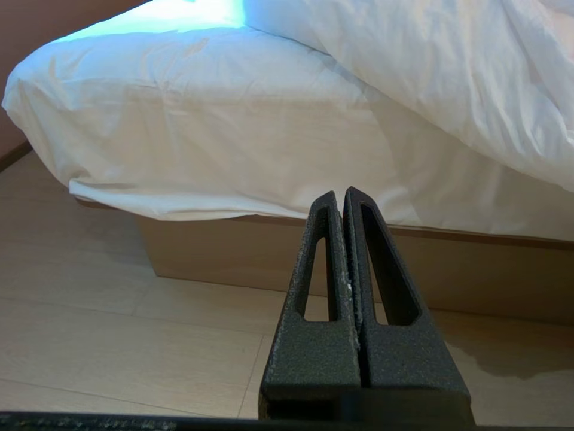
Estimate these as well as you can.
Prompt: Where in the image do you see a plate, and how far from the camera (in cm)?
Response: no plate visible

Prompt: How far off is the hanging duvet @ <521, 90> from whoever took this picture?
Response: ~39.7 cm

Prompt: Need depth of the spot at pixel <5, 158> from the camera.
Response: ~155.5 cm

